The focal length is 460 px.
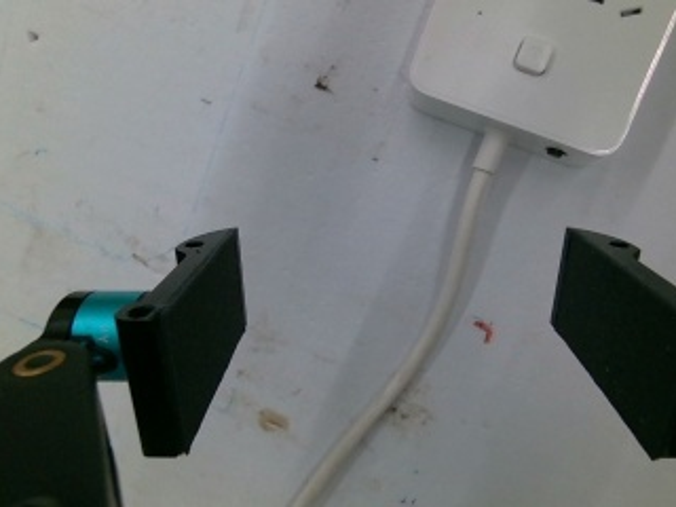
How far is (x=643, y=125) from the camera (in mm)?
189

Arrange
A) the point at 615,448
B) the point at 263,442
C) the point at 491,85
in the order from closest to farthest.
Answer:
the point at 491,85 < the point at 615,448 < the point at 263,442

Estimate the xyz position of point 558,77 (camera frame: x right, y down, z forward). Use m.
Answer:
(0.083, -0.066, 0.167)

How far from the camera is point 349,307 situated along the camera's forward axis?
8.52 inches

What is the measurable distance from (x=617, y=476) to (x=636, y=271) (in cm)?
16.5

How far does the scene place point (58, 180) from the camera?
0.242 m

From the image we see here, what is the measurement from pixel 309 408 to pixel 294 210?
96 mm

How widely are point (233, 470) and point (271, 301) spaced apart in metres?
0.089

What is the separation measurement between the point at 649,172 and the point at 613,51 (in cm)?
5.7

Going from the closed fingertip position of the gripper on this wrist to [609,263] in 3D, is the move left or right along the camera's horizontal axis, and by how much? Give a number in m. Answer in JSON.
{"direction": "right", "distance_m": 0.040}

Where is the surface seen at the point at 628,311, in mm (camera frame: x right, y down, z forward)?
(55, 11, 83)

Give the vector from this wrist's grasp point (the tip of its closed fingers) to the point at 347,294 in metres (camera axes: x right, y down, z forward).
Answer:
(-0.010, 0.012, 0.103)

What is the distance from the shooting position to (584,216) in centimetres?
19.5

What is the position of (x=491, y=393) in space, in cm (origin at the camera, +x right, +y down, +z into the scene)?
(7.0, 6.4, 20.6)

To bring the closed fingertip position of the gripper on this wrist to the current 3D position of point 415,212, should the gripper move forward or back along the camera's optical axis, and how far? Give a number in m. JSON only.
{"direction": "forward", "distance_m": 0.095}

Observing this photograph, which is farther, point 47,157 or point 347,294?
point 47,157

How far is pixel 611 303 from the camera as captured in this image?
0.089 meters

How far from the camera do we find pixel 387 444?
8.53 inches

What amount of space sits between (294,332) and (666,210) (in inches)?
6.86

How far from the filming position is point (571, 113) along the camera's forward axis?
0.167 metres

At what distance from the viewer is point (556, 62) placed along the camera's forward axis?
0.167 m

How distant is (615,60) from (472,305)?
0.112 meters

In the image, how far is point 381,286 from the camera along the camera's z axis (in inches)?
8.39

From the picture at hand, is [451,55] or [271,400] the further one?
[271,400]

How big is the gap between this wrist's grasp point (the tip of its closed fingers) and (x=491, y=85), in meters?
0.102

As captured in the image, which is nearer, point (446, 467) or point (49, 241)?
point (446, 467)

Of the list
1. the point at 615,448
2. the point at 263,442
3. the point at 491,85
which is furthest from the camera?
the point at 263,442
